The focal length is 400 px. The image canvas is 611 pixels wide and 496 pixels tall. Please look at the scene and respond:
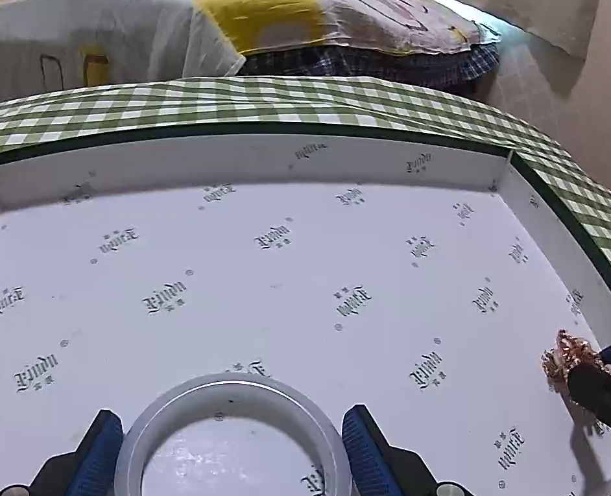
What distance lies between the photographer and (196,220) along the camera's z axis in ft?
0.61

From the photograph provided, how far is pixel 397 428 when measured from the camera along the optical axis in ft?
0.42

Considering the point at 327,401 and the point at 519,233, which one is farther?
the point at 519,233

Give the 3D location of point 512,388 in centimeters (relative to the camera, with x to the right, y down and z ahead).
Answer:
(9.3, 5.6, 14.9)

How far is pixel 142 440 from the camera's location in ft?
0.34

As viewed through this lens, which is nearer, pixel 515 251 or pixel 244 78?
pixel 515 251

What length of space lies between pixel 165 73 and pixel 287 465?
46.1 centimetres

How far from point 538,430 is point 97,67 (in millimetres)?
661

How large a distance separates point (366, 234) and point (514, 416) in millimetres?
112

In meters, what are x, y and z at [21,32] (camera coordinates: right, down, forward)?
(-0.559, -0.500, 0.596)

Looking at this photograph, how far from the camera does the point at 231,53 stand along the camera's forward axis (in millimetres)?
404

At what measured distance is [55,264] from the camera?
0.15 meters

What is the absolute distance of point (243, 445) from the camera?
11.3cm

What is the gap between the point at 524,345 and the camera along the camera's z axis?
168 mm

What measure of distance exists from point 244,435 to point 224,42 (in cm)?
41.2

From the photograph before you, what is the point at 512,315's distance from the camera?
0.18 metres

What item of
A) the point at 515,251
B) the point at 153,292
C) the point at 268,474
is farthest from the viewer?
the point at 515,251

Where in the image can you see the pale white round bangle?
[233,485]
